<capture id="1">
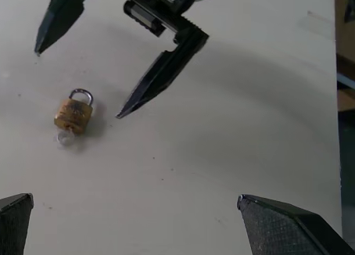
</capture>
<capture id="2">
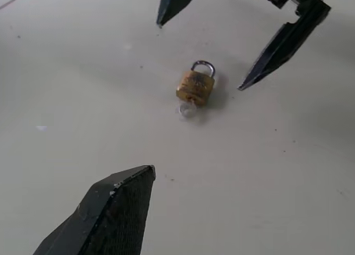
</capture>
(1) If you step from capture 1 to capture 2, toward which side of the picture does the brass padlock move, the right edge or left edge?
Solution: Right edge
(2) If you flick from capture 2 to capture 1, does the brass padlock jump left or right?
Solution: Left
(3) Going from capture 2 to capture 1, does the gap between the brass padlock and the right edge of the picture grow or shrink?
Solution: Grow
